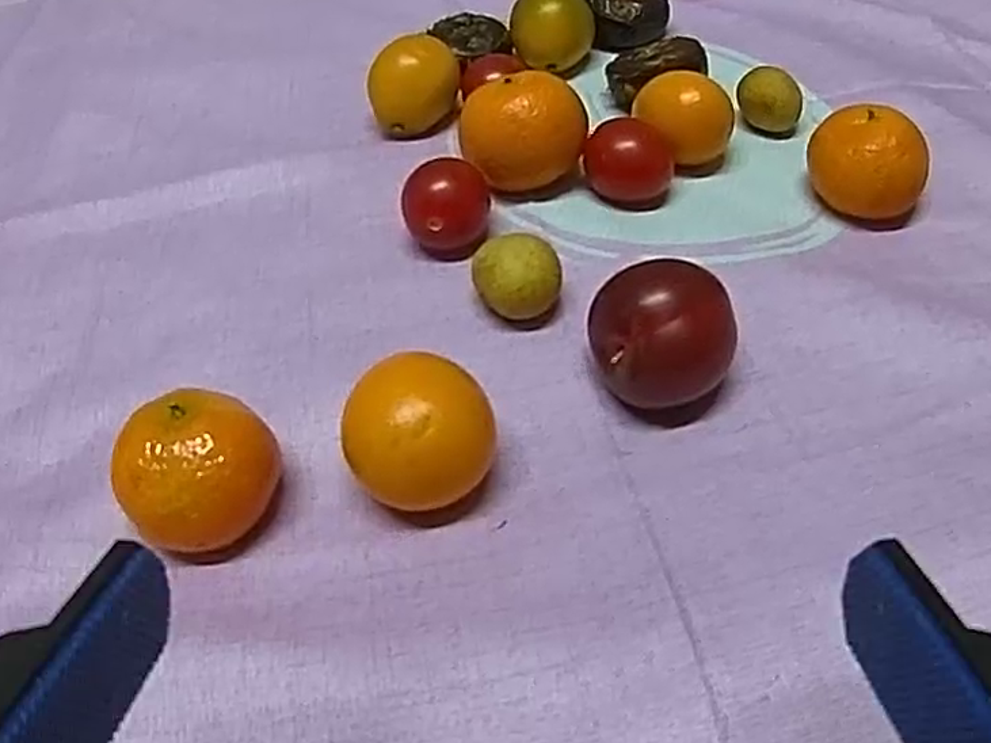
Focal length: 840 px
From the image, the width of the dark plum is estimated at 37 millimetres.
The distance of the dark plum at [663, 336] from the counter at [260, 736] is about 130 millimetres.
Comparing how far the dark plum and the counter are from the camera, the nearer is the counter.
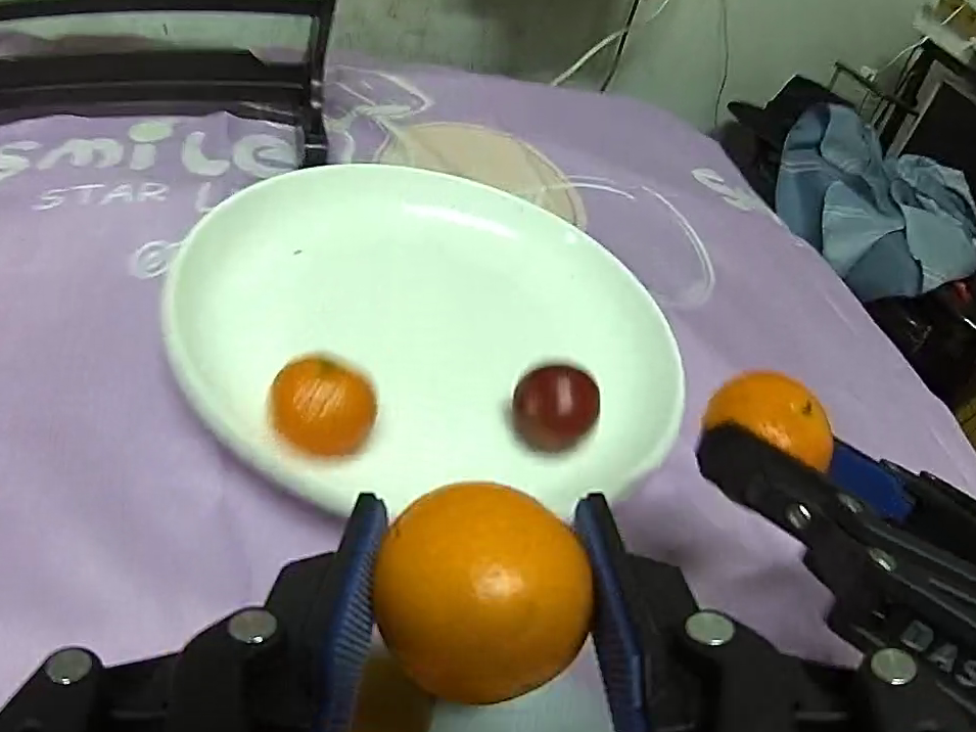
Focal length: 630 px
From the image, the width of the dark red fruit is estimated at 37 millimetres.
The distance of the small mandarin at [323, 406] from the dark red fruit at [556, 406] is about 94 millimetres.
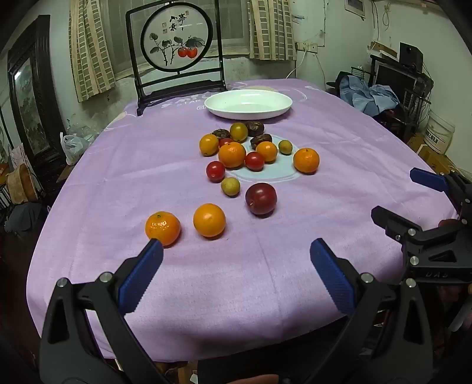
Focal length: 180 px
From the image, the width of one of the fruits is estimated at 44 millimetres.
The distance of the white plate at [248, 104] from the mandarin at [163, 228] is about 463 millimetres.
